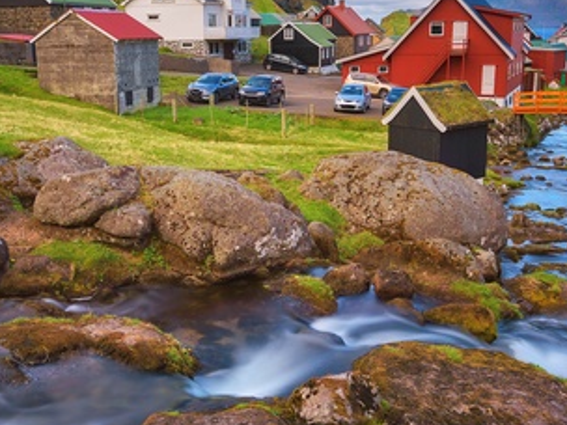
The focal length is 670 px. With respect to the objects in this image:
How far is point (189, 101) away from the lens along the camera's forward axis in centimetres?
4993

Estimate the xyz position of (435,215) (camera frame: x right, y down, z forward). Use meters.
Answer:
(4.82, 0.08, 21.52)

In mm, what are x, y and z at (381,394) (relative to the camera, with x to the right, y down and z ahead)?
(1673, 3111, 11663)

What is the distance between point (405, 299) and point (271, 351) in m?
4.38

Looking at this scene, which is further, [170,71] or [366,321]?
[170,71]

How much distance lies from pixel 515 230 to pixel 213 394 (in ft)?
55.2

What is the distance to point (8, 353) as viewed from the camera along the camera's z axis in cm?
1337

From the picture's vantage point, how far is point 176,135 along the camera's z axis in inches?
1455

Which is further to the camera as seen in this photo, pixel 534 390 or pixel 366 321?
pixel 366 321

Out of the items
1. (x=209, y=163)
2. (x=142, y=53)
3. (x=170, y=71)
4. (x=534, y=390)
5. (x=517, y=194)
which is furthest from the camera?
(x=170, y=71)

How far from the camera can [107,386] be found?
42.1 feet

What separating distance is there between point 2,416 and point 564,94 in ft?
191

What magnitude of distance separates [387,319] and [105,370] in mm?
7167

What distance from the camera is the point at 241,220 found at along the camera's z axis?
19.5 metres

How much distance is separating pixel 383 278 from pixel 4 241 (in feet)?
34.0

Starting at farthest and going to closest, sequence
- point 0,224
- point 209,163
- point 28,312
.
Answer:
point 209,163 → point 0,224 → point 28,312

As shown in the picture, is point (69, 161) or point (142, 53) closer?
point (69, 161)

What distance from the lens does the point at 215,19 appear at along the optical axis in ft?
252

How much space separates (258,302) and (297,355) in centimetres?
268

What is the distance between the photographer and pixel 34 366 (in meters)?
13.2

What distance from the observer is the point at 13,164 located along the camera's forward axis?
22727 mm

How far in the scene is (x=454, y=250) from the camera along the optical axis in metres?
19.7

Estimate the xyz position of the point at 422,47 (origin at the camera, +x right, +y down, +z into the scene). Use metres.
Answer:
(11.30, -13.49, 54.78)
